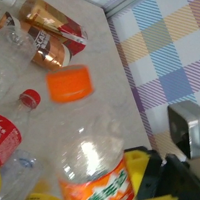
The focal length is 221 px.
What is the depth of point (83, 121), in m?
0.146
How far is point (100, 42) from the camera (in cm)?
66.6
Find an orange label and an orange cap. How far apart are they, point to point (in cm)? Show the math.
Orange label: at (97, 189), depth ≈ 15.2 cm
Orange cap: at (69, 83), depth ≈ 14.4 cm
Difference in the image plane ≈ 7.5 cm
Depth difference = 15.2 - 14.4 = 0.8 cm
Total distance = sqrt(difference in the image plane^2 + depth difference^2) = sqrt(7.5^2 + 0.8^2) = 7.5 cm
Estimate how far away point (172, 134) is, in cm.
21.6
